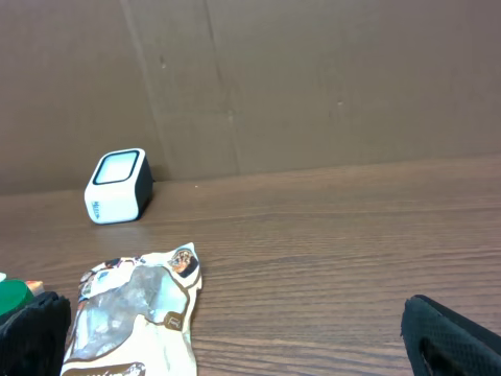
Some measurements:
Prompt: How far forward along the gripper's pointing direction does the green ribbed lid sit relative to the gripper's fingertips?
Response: 15.2 cm along the approach axis.

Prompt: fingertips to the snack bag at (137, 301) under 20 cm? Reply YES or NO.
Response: NO

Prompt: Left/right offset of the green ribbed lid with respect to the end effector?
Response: From here, 20.7 cm to the left.

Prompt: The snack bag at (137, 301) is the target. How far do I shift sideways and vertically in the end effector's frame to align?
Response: You'd move 10.5 cm to the left and 17.0 cm down.

